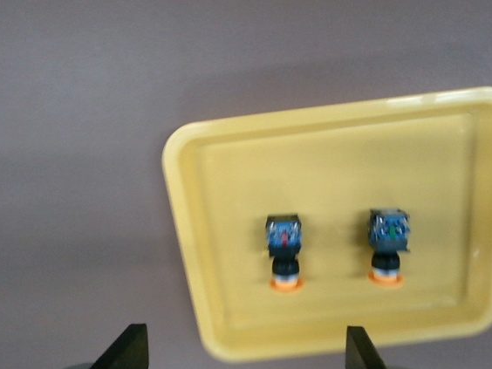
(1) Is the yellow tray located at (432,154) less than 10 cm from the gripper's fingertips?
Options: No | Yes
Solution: No
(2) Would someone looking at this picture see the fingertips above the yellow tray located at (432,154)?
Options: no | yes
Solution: no
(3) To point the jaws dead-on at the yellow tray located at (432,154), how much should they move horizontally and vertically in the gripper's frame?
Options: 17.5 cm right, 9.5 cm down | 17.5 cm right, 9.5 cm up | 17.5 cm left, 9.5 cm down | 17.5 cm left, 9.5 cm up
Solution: 17.5 cm right, 9.5 cm up
